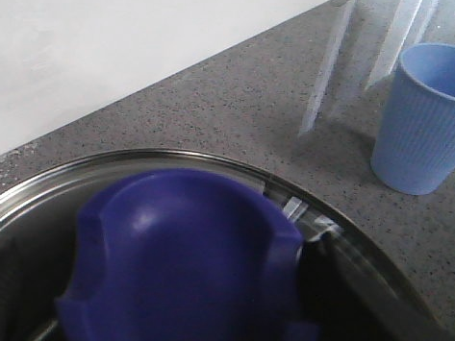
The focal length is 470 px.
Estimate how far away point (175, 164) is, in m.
0.198
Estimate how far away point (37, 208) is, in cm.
18.7
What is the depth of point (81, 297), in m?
0.105
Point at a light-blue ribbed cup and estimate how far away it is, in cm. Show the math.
Pixel: (423, 137)
Edges: (410, 193), (450, 45)
Span in pixels = sqrt((450 - 410)^2 + (193 - 45)^2) = 153 px
True span: about 12.2 cm
Distance = focal length * true span / span in pixels = 470 * 12.2 / 153 = 37.5 cm
